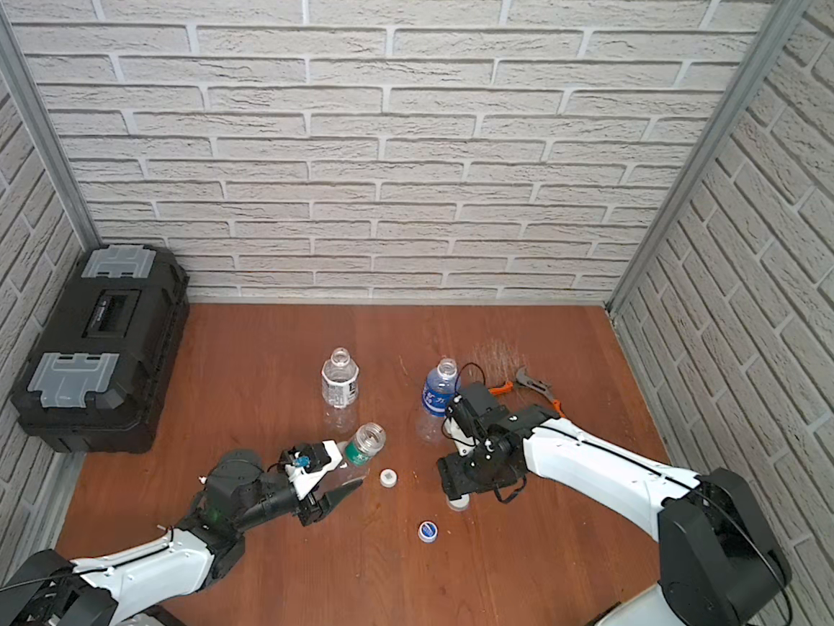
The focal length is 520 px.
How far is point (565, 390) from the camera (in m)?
1.08
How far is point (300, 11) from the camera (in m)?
0.79
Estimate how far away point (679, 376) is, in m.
1.04
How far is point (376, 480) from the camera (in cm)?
95.4
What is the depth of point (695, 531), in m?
0.45
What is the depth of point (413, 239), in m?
1.14
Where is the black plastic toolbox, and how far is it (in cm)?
(96, 376), 86.9 cm
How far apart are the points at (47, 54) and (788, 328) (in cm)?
123.5
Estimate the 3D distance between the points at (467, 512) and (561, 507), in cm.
16.9
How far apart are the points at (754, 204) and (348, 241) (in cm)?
72.5
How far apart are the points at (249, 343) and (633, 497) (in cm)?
82.6
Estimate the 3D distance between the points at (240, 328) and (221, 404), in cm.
21.3
